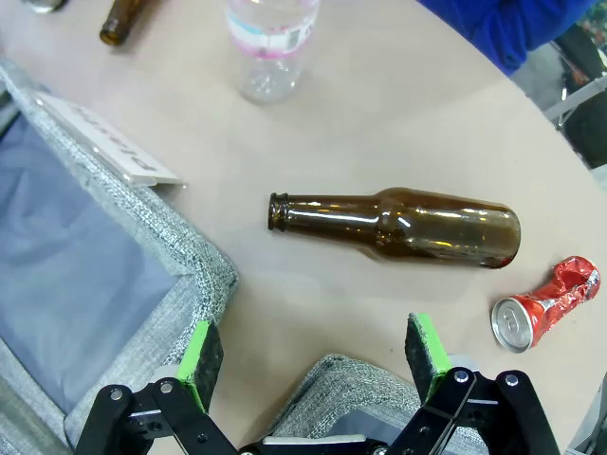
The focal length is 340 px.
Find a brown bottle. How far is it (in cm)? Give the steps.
Position in the image: (399, 222)
Edges: (391, 258), (397, 188)
Span in pixels = √((397 - 391)² + (258 - 188)²) = 70 px
True span ≈ 5.0 cm
Depth = focal length × true span / span in pixels = 340 × 5.0 / 70 = 24.3 cm
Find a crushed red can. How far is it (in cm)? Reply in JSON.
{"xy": [522, 317], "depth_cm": 23.5}
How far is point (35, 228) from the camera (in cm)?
22.2
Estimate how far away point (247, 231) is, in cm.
25.5
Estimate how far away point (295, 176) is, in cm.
26.6
